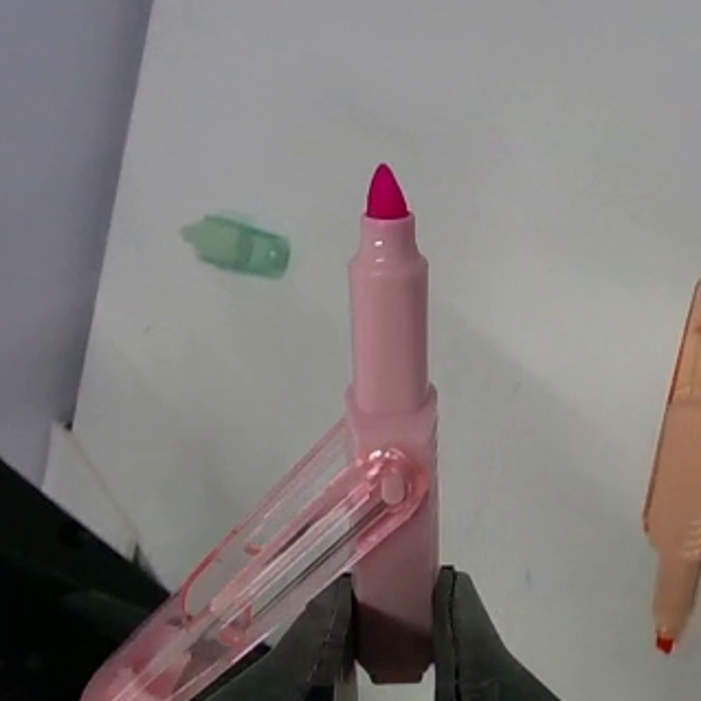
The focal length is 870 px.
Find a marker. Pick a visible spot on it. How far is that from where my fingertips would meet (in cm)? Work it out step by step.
Where the fingertips would meet: pixel (402, 593), depth ≈ 14.9 cm
Marker: pixel (392, 398), depth ≈ 12.0 cm
Ahead = object depth - fingertip depth = 12.0 - 14.9 = -2.9 cm
Right of the fingertips ≈ 0.0 cm
Down from the fingertips ≈ -3.1 cm
Total distance = √(ahead² + right² + down²) = √((-2.9)² + 0.0² + (-3.1)²) = 4.2 cm
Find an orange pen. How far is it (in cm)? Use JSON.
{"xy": [699, 464], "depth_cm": 25.0}
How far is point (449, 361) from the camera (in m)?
0.347
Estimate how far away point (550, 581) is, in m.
0.309
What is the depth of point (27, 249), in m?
0.611
